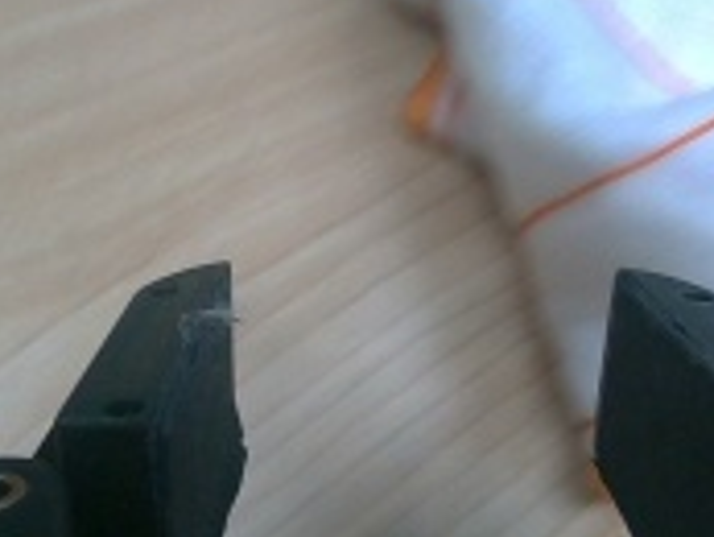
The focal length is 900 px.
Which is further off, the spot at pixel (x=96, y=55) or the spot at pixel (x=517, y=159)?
The spot at pixel (x=96, y=55)
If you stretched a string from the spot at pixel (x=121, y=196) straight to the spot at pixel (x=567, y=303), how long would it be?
Around 8.4 cm
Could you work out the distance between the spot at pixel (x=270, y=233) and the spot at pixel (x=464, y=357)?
Around 4.3 cm
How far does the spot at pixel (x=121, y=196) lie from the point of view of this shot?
Around 16.9 cm
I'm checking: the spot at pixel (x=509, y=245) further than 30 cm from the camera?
No
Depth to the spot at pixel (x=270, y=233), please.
Around 16.5 cm
